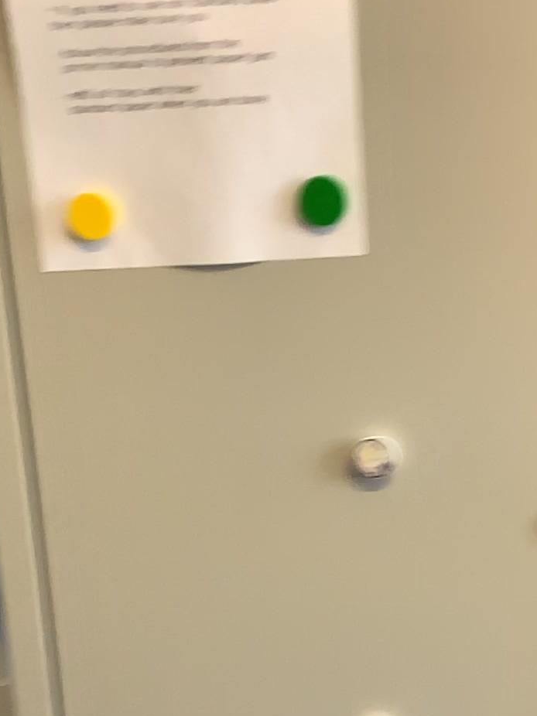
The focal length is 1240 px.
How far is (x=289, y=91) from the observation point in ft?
2.59

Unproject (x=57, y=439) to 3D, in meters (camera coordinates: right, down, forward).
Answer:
(-0.14, 0.06, 0.85)

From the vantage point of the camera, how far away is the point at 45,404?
85 cm

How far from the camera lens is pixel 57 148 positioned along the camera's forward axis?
82 centimetres

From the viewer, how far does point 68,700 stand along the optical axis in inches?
35.1

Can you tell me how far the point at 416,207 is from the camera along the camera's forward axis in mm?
799

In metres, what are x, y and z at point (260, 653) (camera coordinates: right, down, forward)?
(-0.01, 0.21, 0.87)

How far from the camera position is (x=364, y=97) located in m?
0.79

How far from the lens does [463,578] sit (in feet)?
2.78

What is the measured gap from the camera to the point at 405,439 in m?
0.83

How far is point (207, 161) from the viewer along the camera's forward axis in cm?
81
